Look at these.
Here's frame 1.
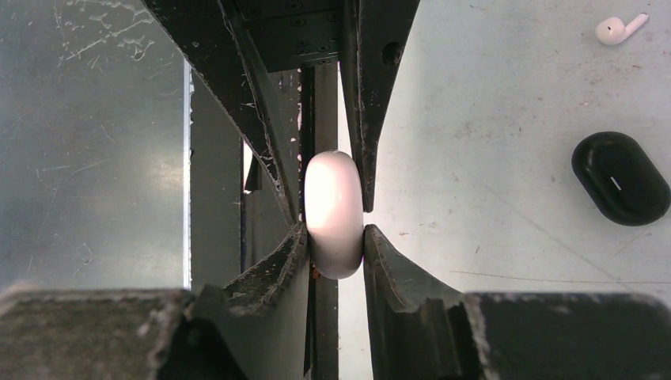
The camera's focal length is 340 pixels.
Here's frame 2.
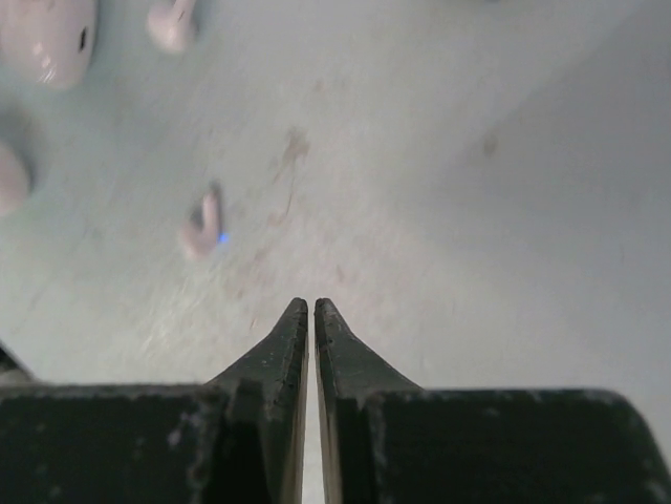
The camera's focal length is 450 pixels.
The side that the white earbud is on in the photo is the left.
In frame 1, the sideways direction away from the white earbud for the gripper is left.
